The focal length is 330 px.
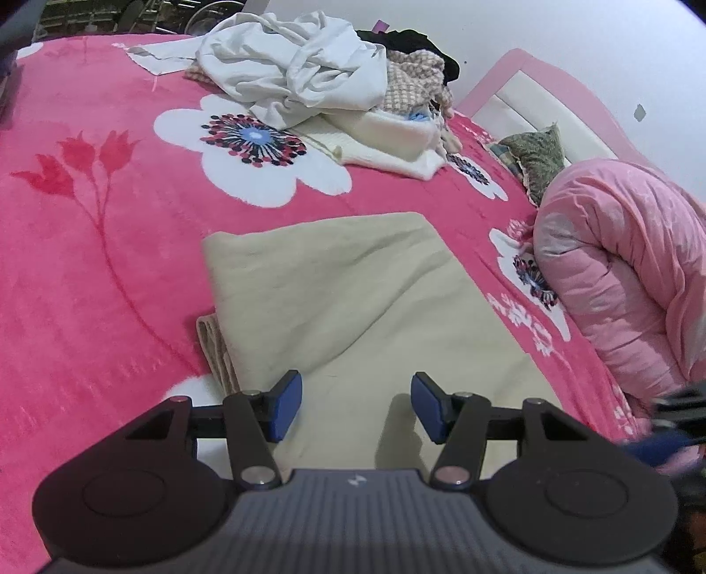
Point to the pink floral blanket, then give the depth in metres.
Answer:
(88, 265), 0.153 metres

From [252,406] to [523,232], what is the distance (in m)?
0.708

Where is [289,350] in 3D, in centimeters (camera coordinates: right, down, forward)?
(-3.1, 2.2, 15.0)

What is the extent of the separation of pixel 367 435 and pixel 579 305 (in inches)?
20.40

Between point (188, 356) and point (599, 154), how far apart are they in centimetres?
157.3

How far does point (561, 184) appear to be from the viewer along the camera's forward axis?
492mm

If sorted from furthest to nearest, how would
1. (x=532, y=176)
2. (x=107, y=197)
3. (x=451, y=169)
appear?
(x=532, y=176)
(x=451, y=169)
(x=107, y=197)

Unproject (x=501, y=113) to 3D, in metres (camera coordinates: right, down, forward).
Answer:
(0.669, -0.867, 1.216)

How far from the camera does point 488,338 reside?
23.0cm

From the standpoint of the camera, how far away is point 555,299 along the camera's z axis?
50.8cm

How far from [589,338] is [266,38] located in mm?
773

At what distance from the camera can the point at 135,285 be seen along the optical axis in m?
0.167

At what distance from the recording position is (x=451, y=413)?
9.9cm

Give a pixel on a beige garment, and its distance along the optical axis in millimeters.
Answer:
(353, 283), 188 millimeters

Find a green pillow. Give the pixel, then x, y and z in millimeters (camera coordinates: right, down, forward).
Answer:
(538, 155), at (698, -562, 1022)

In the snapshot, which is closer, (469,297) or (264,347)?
(264,347)

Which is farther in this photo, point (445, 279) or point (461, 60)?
point (461, 60)

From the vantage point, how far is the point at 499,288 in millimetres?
404

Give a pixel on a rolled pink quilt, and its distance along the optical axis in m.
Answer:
[627,274], 0.445 m

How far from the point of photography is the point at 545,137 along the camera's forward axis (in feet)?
3.498

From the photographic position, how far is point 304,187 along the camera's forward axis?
12.30 inches
